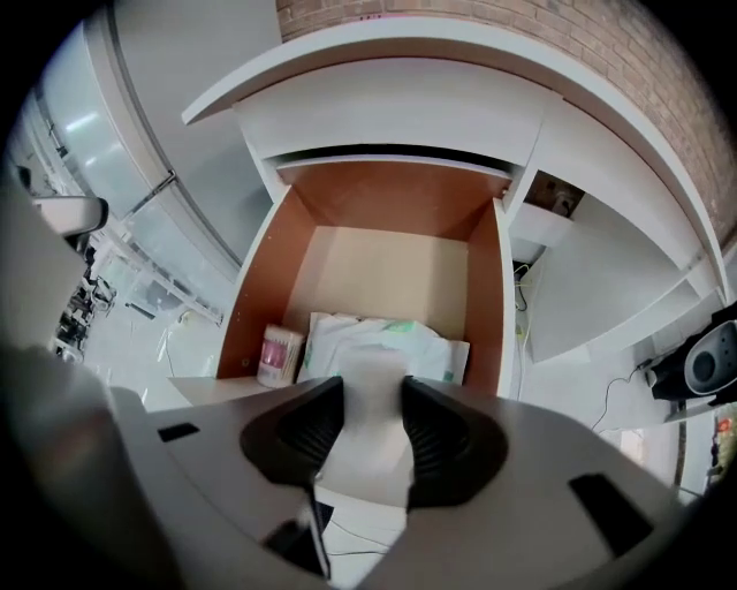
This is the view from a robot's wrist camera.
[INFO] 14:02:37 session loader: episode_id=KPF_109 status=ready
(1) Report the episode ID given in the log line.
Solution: The episode ID is KPF_109.
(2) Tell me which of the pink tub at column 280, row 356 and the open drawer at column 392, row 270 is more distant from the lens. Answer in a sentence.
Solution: The open drawer is farther.
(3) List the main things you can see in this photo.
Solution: In view are a gripper, an open drawer, a small container with a pink label, white packets, white furniture, a brick-patterned surface, a black device on the right and some cables.
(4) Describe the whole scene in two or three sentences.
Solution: A fisheye view looks down past a gripper with dark, ribbed fingers into an open drawer with reddish-brown sides and a beige bottom. Inside the drawer are a small cylindrical container with a pink label and some white packets. Around it are white furniture, a brick-patterned surface, glass-like panels on the left and a pale floor with cables.
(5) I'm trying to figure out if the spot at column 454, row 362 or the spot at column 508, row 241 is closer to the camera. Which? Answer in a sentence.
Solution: The spot at column 508, row 241 is closest.
